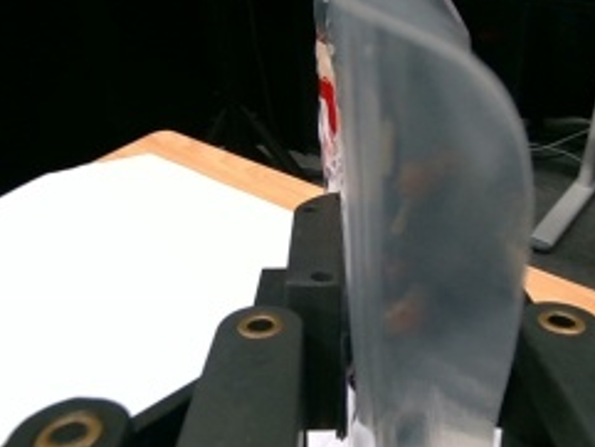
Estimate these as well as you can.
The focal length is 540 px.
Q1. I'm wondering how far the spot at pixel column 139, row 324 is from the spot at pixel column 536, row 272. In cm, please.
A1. 35.2 cm

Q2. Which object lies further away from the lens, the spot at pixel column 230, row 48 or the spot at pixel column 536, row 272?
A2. the spot at pixel column 230, row 48

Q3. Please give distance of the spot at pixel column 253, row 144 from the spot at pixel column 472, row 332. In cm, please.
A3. 170.3 cm

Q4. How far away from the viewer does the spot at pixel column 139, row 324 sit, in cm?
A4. 46.1 cm

